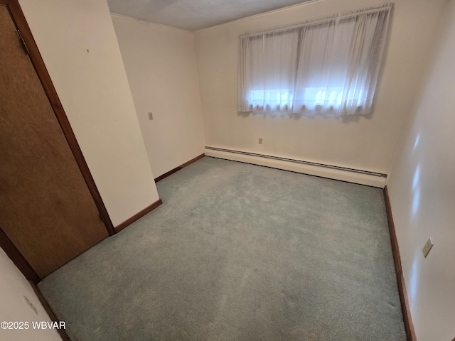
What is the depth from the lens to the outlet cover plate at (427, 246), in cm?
107.9
